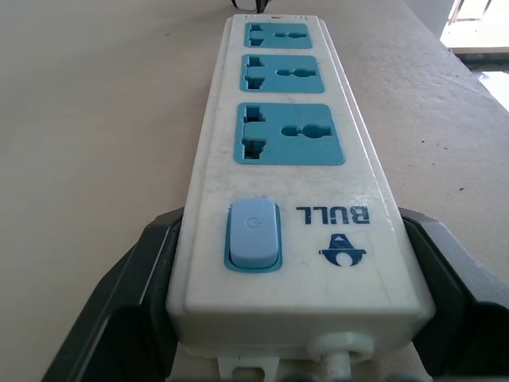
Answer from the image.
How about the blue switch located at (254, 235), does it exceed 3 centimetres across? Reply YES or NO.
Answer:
NO
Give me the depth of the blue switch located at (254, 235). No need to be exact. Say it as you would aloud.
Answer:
seven centimetres
